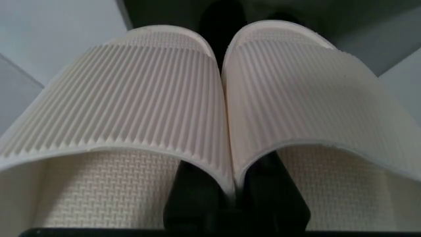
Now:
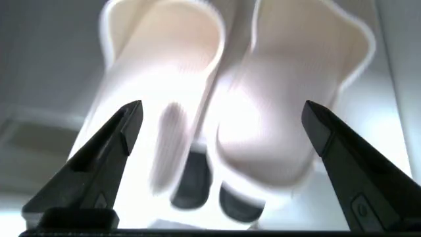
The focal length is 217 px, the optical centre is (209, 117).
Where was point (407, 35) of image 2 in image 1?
out of view
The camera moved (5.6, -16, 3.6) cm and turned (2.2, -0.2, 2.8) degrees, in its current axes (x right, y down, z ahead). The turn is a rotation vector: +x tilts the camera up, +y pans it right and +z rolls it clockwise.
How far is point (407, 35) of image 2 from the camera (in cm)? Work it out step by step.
Same point in image 1: out of view, so can't triangulate
Depth by eye ≈ 17.9 cm
